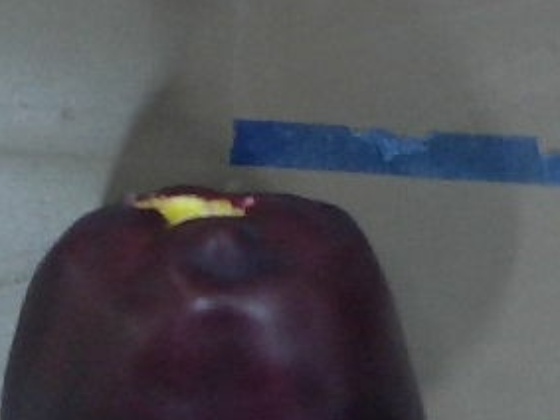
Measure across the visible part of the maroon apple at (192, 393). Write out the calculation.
Actual span ≈ 7.5 cm
Edge pixels: (4, 393), (416, 393)
Apparent span = 416 - 4 = 412 px
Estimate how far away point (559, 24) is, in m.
0.170
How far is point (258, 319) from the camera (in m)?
0.141
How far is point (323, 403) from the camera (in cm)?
14.0
